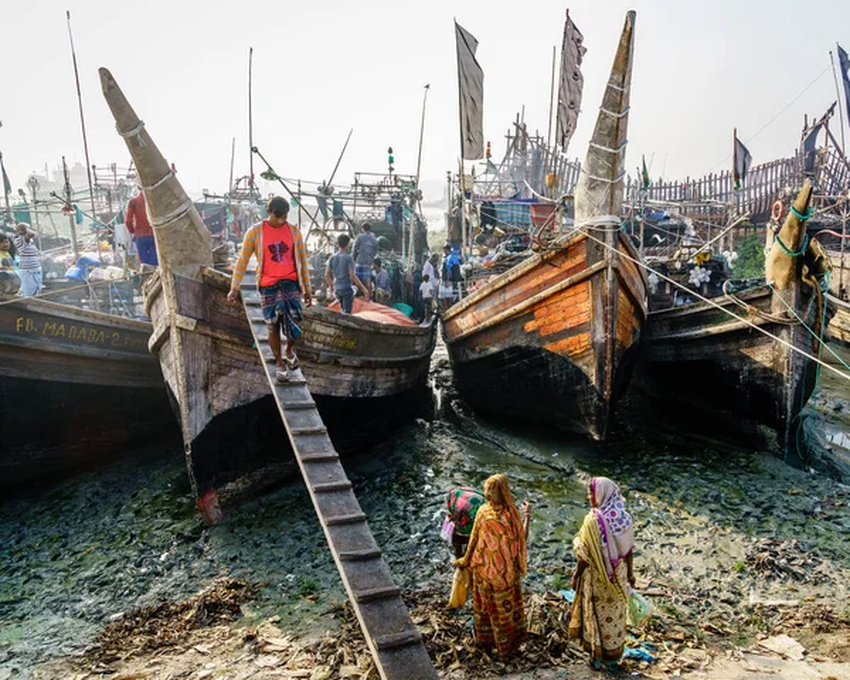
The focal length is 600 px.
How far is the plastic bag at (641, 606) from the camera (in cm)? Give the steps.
Endpoints: (635, 590), (634, 628)
Real size ≈ 25.7 cm
Size in the image = √((635 - 634)² + (628 - 590)²) = 38 px
Depth = focal length × real size / size in the image = 600 × 25.7 / 38 = 405.8 cm
